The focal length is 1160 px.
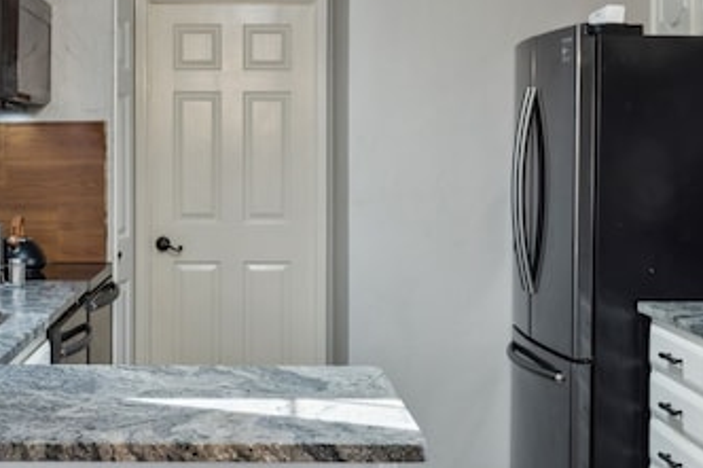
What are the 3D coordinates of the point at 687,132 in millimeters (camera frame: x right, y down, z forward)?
(1057, -326, 3801)

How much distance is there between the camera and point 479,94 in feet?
15.2

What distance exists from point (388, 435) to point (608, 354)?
81.0 inches

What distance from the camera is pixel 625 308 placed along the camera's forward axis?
3834mm

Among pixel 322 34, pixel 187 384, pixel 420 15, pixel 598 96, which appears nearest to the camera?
pixel 187 384

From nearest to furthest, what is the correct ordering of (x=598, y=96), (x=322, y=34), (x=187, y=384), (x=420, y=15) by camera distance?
(x=187, y=384) → (x=598, y=96) → (x=420, y=15) → (x=322, y=34)

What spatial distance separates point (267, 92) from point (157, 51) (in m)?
0.55

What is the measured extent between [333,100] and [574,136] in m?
1.70

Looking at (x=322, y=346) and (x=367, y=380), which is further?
(x=322, y=346)

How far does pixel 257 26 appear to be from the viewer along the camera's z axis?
5.37 m

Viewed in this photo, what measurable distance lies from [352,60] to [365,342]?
111 cm

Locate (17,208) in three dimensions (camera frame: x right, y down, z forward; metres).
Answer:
(-1.37, -0.10, 4.69)

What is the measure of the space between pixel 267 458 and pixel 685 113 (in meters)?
2.39

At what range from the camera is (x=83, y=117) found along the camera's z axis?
15.2 feet

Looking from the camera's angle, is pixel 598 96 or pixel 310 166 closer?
pixel 598 96

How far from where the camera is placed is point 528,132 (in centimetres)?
426

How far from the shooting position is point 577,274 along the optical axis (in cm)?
386

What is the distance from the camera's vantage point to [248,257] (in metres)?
5.48

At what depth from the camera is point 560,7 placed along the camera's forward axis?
15.1 feet

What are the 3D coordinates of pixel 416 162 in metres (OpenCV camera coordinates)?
(0.25, -0.28, 4.62)

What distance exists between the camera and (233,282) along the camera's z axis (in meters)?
5.48

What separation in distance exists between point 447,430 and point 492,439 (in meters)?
0.18
